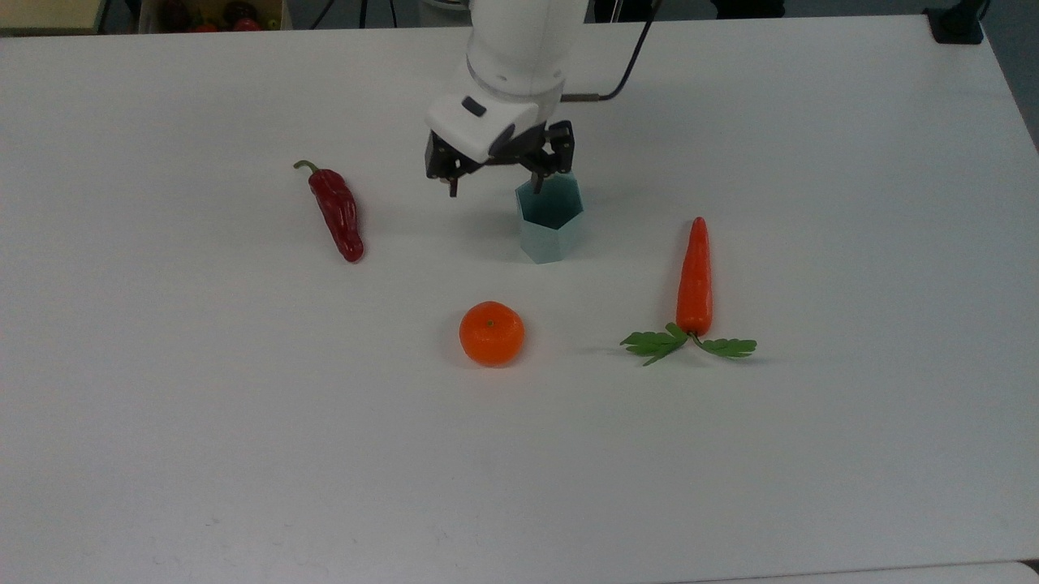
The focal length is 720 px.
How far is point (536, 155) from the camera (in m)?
0.753
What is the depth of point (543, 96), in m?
0.603
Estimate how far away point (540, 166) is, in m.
0.750
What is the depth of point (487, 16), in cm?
53.3
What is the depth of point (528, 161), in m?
0.734
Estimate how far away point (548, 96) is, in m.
0.607
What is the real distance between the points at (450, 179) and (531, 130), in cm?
13.2
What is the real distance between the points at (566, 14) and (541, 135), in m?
0.171
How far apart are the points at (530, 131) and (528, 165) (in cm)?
8.2
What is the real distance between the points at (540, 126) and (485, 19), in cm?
14.4
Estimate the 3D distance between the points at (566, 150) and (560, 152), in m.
0.007
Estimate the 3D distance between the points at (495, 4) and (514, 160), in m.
0.220
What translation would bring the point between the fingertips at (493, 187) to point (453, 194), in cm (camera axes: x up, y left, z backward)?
-1.0, 4.4, 1.9
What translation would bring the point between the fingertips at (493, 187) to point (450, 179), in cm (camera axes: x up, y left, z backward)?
0.1, 4.4, 5.2
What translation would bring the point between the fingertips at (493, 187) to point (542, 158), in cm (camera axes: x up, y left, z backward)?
2.6, -5.3, 3.5
